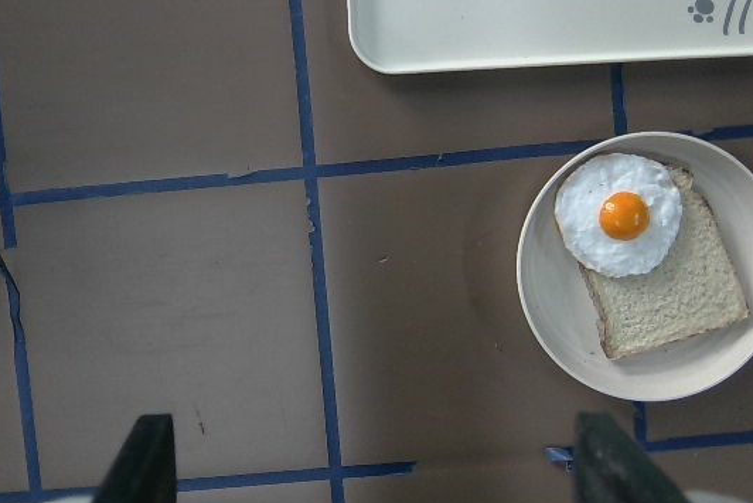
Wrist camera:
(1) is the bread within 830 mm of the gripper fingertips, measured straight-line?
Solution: yes
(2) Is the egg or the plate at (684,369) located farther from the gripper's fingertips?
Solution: plate
